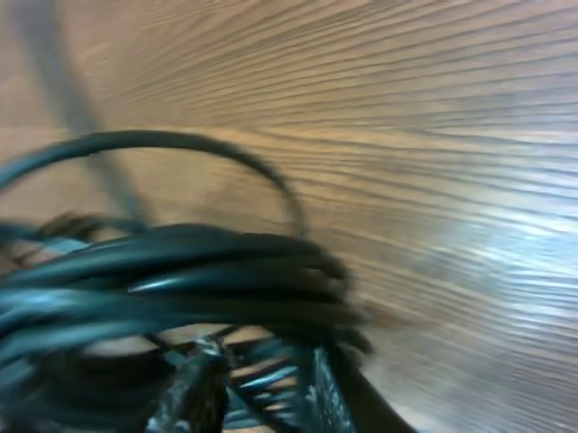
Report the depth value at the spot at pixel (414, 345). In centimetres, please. Looks like 22.5 centimetres.
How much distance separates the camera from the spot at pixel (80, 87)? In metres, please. 0.533 metres.
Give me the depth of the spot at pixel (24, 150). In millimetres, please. About 611 millimetres.
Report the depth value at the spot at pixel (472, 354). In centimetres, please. Estimated at 20.8 centimetres.
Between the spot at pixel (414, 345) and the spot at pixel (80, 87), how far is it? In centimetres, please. I'd say 54.0 centimetres.
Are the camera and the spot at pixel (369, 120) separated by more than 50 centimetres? No.
